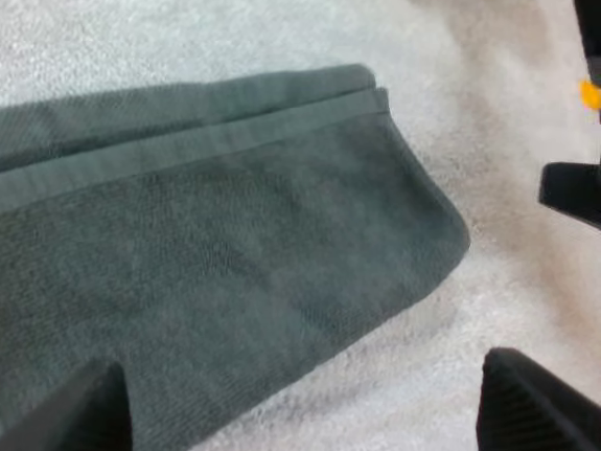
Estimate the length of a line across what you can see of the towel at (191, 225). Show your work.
Real size ~ 15.9 cm
Endpoints: (175, 85), (216, 430)
Size in pixels = sqrt((216 - 175)**2 + (430 - 85)**2) = 347 px
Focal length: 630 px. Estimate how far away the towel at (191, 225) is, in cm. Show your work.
Distance from the camera = focal length * real size / size in pixels = 630 * 15.9 / 347 = 28.9 cm
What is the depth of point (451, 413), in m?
0.39
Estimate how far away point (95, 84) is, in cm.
27.4
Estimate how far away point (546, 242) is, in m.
0.52
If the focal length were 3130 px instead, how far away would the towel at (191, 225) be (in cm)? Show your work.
Distance from the camera = focal length * real size / size in pixels = 3130 * 15.9 / 347 = 143.4 cm
